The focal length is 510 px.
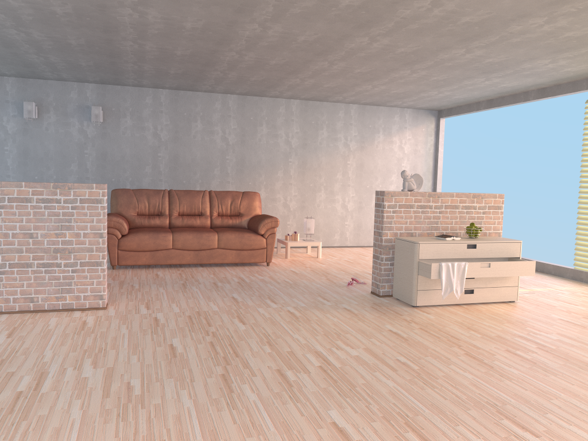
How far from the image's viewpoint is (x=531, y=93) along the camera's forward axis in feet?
23.1

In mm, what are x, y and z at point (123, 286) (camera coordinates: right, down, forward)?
(-1751, 676, 5236)

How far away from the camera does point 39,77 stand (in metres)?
7.15

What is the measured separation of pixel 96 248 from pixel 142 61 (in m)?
2.72

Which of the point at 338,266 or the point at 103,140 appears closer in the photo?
the point at 338,266

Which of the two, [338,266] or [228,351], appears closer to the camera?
[228,351]

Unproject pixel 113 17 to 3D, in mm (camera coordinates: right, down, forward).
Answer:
(-1535, -1725, 4328)

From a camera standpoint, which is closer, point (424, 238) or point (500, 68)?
point (424, 238)

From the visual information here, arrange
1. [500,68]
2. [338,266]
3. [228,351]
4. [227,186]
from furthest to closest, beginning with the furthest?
[227,186] > [338,266] > [500,68] > [228,351]

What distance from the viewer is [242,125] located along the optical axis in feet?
26.9

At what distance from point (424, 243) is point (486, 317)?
82 centimetres

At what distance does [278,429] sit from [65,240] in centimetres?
270

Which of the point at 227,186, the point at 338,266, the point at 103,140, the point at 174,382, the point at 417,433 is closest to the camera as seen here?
the point at 417,433

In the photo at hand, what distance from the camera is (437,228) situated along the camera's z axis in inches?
204

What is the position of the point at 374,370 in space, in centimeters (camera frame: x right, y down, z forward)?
(49, 91, 308)

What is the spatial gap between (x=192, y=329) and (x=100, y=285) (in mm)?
1027

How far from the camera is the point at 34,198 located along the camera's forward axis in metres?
4.07

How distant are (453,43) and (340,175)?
13.5 feet

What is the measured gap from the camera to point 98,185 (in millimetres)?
4207

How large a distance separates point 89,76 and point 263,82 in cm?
236

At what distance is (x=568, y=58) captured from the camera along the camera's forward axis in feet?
17.3

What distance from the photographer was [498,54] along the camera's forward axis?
17.0ft

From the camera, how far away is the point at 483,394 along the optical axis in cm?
277
